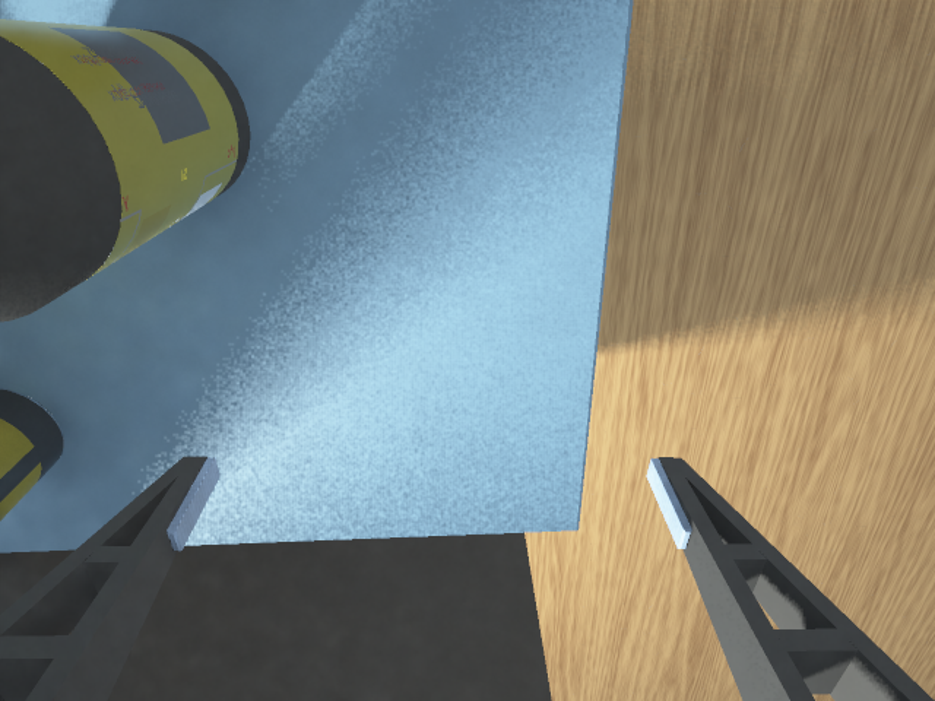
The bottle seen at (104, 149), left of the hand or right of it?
left
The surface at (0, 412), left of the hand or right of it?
left
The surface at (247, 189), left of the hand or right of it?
left
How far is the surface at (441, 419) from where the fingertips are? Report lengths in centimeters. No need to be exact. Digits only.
18
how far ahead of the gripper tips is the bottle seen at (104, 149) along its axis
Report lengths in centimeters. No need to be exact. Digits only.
5
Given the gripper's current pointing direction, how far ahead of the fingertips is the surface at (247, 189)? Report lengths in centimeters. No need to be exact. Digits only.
15
